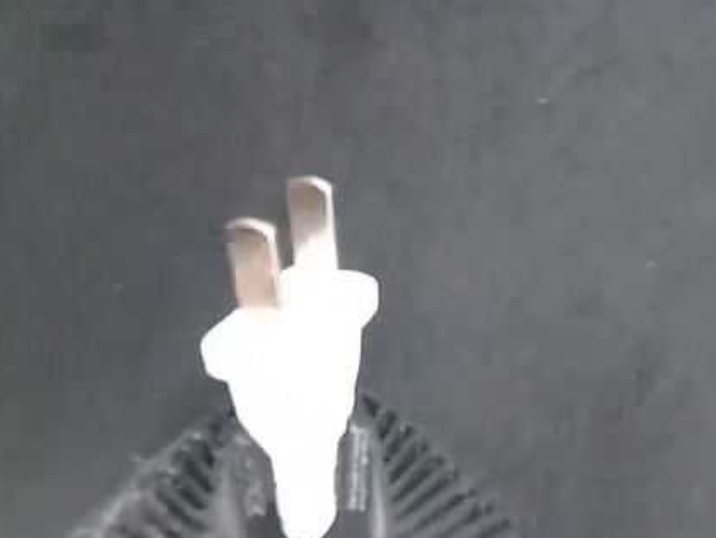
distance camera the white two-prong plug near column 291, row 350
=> 11.0 centimeters
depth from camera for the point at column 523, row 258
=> 14.6 centimeters
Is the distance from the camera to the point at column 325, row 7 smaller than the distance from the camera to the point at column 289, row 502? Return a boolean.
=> False
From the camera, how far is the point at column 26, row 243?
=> 12.9 centimeters
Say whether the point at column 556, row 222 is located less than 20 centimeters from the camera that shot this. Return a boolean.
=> True
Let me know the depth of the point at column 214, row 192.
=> 13.4 centimeters
